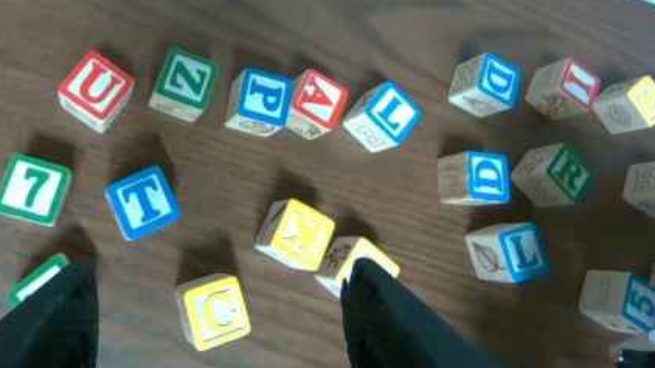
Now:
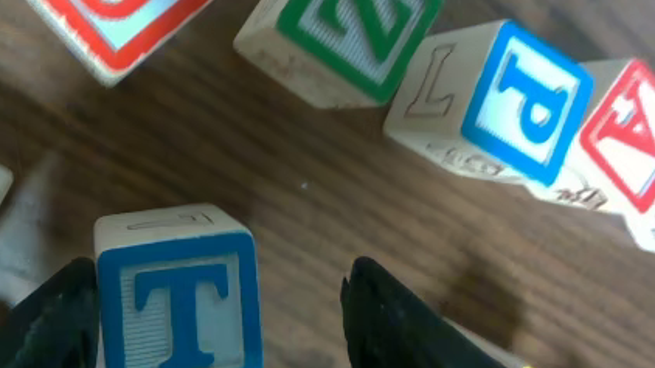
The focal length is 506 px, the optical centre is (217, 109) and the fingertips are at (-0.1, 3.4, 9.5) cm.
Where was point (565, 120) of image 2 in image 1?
[283, 99]
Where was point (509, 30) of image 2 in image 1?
[249, 71]
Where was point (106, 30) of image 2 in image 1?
[96, 107]
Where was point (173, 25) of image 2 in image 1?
[118, 100]
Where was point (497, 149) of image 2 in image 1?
[256, 116]
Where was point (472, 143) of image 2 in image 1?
[244, 116]
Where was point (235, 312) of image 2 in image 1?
[162, 194]
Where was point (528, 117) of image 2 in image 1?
[266, 101]
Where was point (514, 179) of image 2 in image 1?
[283, 130]
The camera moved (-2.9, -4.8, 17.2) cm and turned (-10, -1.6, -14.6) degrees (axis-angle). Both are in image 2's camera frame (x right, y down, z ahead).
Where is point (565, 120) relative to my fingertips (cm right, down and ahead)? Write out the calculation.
Match in image 1: (283, 99)
Lens distortion: small
Corrected for the turn = (283, 99) rotated by (10, 1.6, 14.6) degrees = (310, 29)
Shift in x = 310 - 565 = -255 px
Pixels from centre = 310 - 217 = 93 px
Depth = (focal length * move right - pixels from centre * move ahead) / shift = (506 * (-2.9) - 93 * 17.2) / (-255) = (-1467.4 - 1599.6) / (-255) = -3067 / (-255) = 12.0 cm
Right of the camera ~ 8.4 cm
Down from the camera ~ 0.3 cm
From the fingertips = (right, down, depth) - fingertips = (8.4, 0.3, 12.0) - (-0.1, 3.4, 9.5) = (8.5, -3.1, 2.5) cm
Between the fingers? no
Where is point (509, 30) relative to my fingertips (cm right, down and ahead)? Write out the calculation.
Match in image 1: (249, 71)
Lens distortion: small
Corrected for the turn = (249, 71) rotated by (10, 1.6, 14.6) degrees = (284, -8)
Shift in x = 284 - 509 = -225 px
Pixels from centre = 284 - 217 = 67 px
Depth = (focal length * move right - pixels from centre * move ahead) / shift = (506 * (-2.9) - 67 * 17.2) / (-225) = (-1467.4 - 1152.4) / (-225) = -2619.8 / (-225) = 11.6 cm
Right of the camera = (x - centre x) * depth / focal length = (509 - 217) * 11.6 / 506 = 6.7 cm
Down from the camera = (y - centre y) * depth / focal length = (30 - 109) * 11.6 / 506 = -1.8 cm
From the fingertips = (right, down, depth) - fingertips = (6.7, -1.8, 11.6) - (-0.1, 3.4, 9.5) = (6.8, -5.2, 2.1) cm
Between the fingers? no
